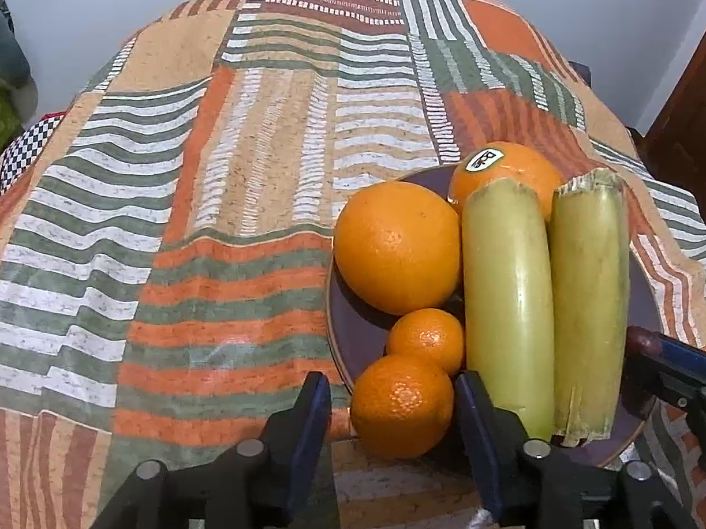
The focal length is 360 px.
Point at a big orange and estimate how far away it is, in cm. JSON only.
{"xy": [395, 235], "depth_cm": 14.1}
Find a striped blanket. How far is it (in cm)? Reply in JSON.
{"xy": [133, 305], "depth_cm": 15.3}
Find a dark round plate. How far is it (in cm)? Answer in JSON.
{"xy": [357, 326], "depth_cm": 16.0}
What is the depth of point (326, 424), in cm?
10.2
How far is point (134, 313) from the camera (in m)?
0.152
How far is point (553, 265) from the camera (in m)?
0.133
